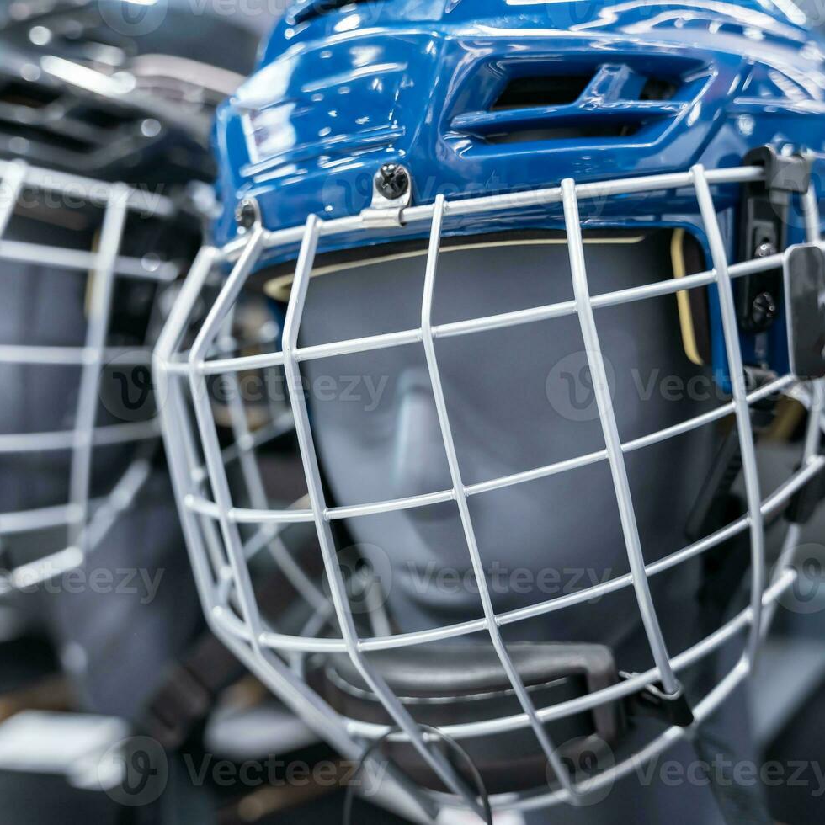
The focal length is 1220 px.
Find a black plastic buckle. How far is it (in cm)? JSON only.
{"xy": [765, 231], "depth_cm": 38.6}
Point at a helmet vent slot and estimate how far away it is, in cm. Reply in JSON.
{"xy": [577, 99], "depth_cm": 37.5}
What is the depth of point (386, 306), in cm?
39.5
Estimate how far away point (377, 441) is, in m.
0.410
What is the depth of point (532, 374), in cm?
38.7
